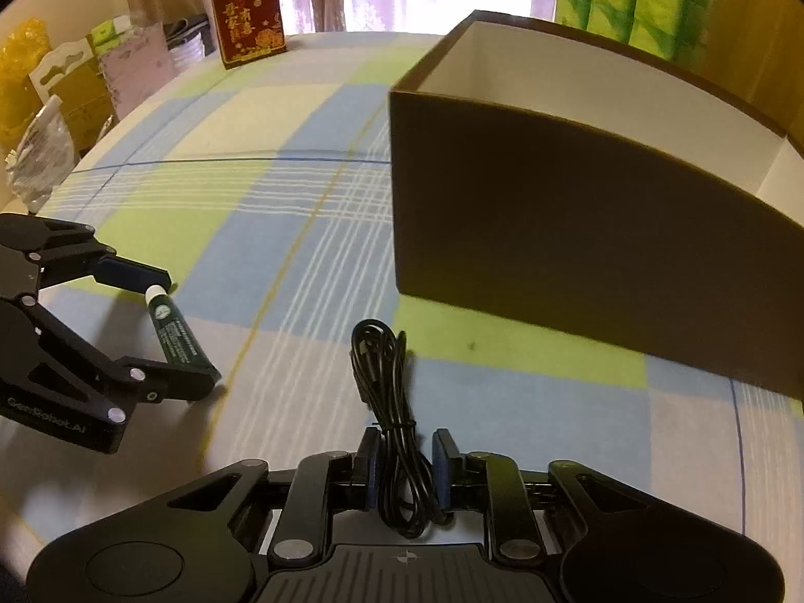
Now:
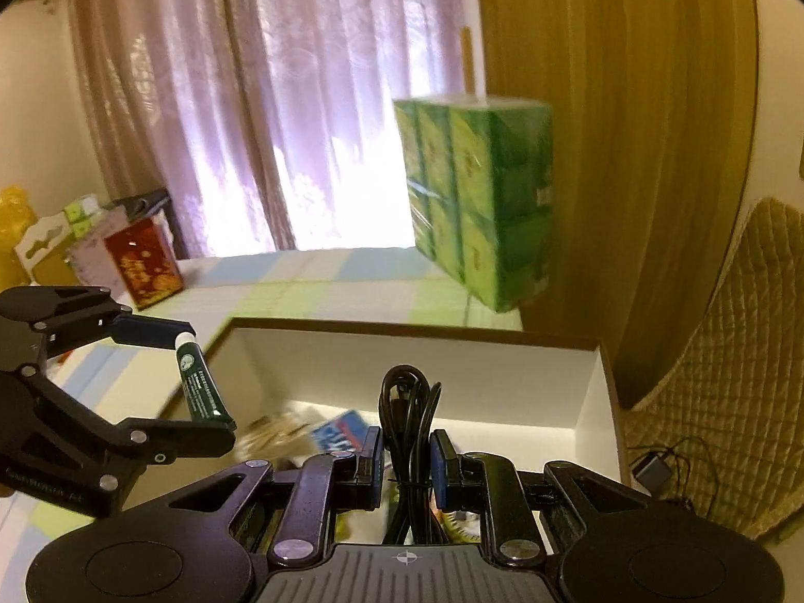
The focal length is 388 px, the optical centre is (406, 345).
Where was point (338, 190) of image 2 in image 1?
[403, 24]
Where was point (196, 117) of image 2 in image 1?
out of view
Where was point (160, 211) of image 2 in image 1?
[197, 34]
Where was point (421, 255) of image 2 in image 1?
hidden
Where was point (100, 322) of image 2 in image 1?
moved
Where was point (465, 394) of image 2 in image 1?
[686, 142]
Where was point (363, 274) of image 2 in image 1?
hidden
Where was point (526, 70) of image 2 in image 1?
out of view
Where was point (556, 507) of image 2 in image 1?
on the gripper
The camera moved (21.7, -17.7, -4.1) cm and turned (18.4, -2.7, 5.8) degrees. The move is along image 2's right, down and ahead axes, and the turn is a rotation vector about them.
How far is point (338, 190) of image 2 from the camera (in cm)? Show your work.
Match in image 1: (403, 24)
Lens distortion: too large to triangulate
Estimated depth ≈ 145.3 cm
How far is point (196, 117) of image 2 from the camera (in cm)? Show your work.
Match in image 1: out of view, so can't triangulate
Estimated depth ≈ 120.8 cm
